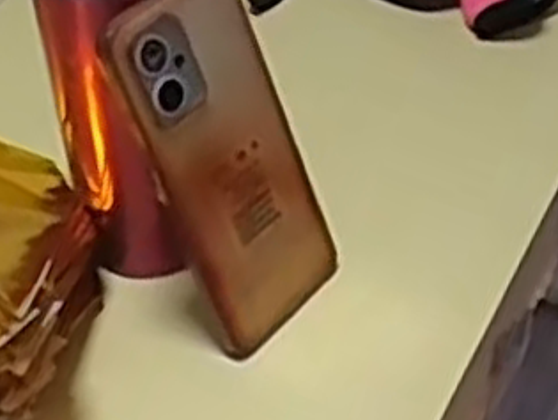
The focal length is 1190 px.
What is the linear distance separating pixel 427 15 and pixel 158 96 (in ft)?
0.911

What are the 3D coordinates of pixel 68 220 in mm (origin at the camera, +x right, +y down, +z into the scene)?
(-98, 5, 556)

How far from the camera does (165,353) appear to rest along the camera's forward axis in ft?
1.785

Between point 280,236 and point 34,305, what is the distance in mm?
122

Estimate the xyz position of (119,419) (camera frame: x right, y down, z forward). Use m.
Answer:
(-0.070, 0.091, 0.525)

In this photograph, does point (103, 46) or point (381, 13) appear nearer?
point (103, 46)

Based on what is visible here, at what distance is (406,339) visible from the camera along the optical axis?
1.832ft

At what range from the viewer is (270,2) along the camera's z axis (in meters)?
0.750

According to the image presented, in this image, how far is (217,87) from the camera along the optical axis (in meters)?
0.502

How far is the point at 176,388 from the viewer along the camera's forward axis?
53.0 cm

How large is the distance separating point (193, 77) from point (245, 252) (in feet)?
0.278

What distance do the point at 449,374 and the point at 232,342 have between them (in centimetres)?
9.8

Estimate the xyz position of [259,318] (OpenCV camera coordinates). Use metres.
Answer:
(-0.009, 0.048, 0.536)

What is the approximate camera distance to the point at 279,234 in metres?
0.544

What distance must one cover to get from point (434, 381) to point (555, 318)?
19.43 inches

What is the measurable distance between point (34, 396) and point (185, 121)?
13.5 cm

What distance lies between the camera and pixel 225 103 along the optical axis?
50.7 centimetres

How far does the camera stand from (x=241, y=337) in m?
0.536

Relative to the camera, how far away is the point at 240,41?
1.673ft
